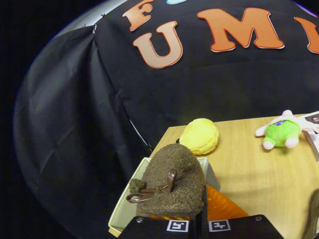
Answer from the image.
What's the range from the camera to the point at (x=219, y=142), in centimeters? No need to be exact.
48 centimeters or so.
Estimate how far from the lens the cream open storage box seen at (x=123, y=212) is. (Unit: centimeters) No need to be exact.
Estimated at 21 centimeters.
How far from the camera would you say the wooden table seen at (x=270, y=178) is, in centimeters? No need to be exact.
Around 23 centimeters.
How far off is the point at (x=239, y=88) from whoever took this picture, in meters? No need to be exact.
Somewhere near 0.52 meters.
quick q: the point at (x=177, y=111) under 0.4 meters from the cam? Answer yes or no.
no
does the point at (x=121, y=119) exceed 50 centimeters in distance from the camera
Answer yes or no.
yes
